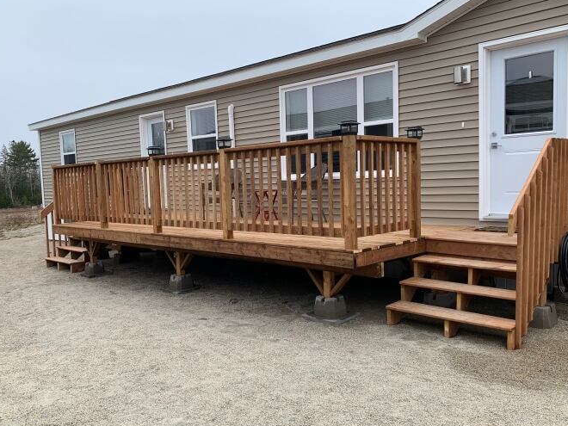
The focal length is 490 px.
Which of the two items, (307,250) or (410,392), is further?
(307,250)

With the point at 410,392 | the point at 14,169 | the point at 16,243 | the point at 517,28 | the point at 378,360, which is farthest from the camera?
the point at 14,169

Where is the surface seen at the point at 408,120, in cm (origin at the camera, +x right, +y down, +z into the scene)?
(150, -111, 604)

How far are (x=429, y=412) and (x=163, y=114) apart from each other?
803 centimetres

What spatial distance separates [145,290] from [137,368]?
284 centimetres

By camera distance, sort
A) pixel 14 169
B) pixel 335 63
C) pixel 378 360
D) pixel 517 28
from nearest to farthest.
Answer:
pixel 378 360 → pixel 517 28 → pixel 335 63 → pixel 14 169

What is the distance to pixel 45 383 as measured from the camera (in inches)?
129

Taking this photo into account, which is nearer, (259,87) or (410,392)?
(410,392)

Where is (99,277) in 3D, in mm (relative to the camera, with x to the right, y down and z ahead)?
(-2738, 957, 7261)

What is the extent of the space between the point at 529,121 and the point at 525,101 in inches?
8.7

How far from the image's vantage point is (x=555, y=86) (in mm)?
5017

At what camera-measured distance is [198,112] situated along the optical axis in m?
8.82

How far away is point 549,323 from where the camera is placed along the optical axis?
13.5 ft

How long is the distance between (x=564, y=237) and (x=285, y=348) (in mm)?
2648

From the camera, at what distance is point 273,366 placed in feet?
11.4

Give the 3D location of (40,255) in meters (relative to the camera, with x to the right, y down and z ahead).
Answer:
(-4.96, 0.86, 9.96)

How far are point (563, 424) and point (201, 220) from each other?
3865mm

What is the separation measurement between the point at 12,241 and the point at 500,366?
1276 cm

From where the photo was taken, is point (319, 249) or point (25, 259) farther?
point (25, 259)

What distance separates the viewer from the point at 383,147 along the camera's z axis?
4.39 metres

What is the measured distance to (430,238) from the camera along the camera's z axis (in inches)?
186

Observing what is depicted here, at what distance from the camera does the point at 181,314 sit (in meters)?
5.01

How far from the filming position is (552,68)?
506 centimetres
